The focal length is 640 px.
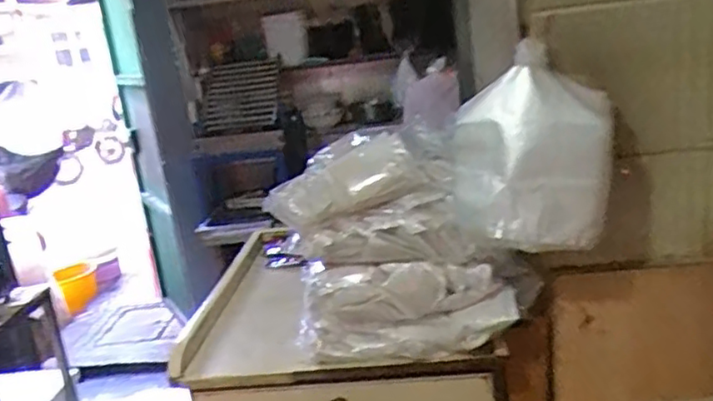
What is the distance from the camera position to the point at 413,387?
3.064ft

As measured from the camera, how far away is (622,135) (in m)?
0.860

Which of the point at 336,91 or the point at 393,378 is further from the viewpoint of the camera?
the point at 336,91

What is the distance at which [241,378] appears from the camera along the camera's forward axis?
3.107 ft

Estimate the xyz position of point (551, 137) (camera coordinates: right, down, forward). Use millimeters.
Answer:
(243, -78, 794)

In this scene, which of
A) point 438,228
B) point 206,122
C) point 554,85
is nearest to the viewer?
point 554,85

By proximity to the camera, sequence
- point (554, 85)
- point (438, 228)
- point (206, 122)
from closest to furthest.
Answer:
point (554, 85) < point (438, 228) < point (206, 122)

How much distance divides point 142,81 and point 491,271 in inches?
83.61

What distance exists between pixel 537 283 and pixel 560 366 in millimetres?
138

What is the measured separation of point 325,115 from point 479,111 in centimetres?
191.2

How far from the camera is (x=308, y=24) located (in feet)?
7.955

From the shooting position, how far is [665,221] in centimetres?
88.7

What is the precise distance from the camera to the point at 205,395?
950mm

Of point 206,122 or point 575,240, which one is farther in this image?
point 206,122

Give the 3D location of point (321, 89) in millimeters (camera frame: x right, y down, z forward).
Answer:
(-141, -455, 2616)

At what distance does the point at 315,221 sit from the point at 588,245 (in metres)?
0.377

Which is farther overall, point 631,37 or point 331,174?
point 331,174

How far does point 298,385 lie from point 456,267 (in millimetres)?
294

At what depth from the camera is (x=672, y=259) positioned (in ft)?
2.962

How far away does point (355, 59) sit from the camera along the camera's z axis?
2548 mm

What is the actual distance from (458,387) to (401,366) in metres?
0.088

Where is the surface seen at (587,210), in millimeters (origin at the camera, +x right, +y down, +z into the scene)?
(294, 12, 812)

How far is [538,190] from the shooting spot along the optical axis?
80.7 cm
